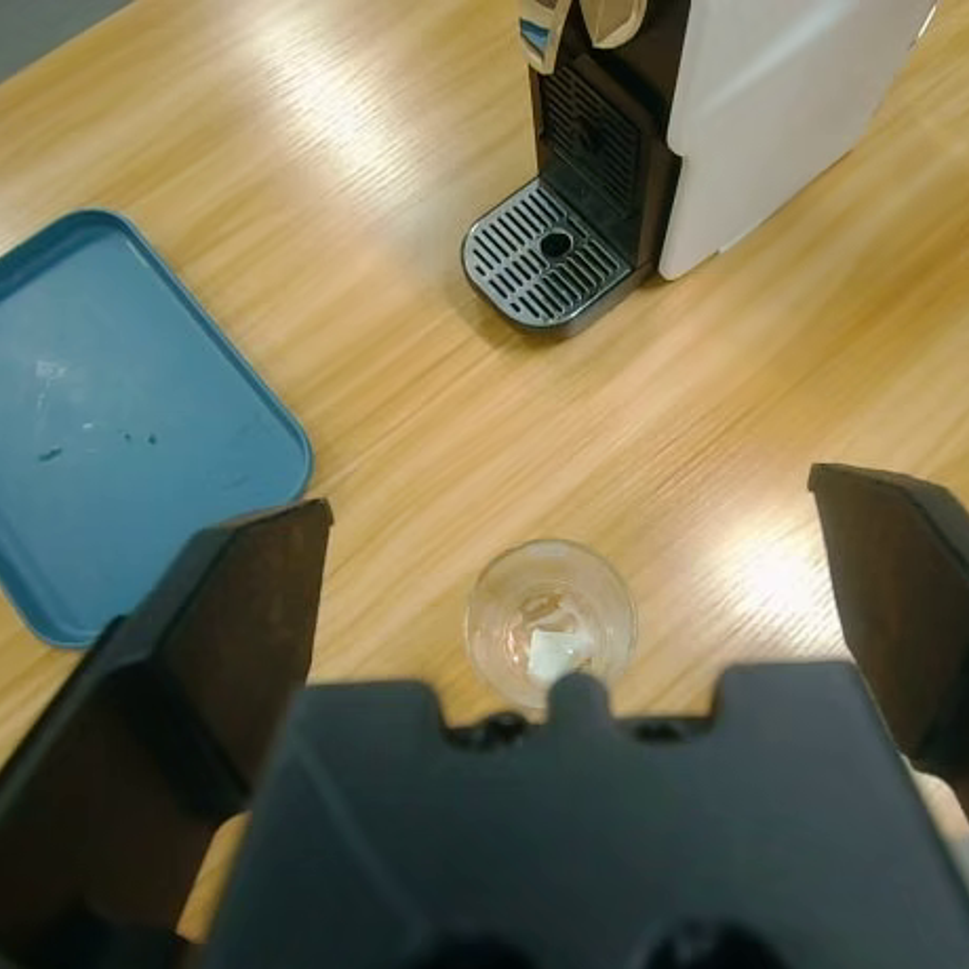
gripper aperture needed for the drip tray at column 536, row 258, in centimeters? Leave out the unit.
8.0

